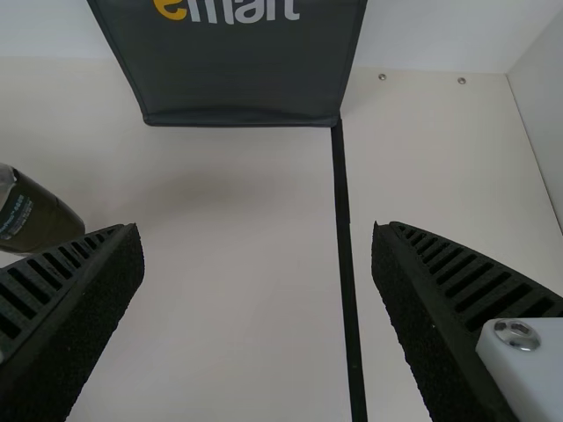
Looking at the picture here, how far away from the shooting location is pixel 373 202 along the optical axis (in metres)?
0.488

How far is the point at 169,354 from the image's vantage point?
0.393 m

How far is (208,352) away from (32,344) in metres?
0.359

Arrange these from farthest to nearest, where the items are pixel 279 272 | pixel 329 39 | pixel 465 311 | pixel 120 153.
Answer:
pixel 120 153
pixel 279 272
pixel 329 39
pixel 465 311

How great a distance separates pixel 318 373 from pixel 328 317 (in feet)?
0.208

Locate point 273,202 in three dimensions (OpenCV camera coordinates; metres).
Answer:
(-0.012, -0.011, 0.481)

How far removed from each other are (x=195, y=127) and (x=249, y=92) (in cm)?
11.1

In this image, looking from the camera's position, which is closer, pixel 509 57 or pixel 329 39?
pixel 329 39

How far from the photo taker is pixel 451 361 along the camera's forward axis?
0.066m

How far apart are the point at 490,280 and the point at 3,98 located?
0.690m

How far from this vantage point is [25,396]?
62 millimetres

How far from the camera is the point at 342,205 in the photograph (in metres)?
0.484

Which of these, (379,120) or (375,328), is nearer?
(375,328)

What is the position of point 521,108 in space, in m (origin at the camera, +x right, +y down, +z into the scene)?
(0.401, -0.171, 0.572)

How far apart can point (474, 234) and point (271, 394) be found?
0.341m

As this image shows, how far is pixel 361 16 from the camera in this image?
0.372 m

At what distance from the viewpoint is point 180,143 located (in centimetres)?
51.4

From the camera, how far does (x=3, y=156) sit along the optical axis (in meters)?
0.492

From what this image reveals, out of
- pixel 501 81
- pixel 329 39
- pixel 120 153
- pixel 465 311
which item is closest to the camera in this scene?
pixel 465 311

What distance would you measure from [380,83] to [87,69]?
489 mm

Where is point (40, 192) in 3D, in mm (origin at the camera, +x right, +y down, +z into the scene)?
(-223, -17, 314)

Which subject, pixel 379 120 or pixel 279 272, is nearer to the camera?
pixel 279 272

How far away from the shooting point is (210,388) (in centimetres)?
38.1
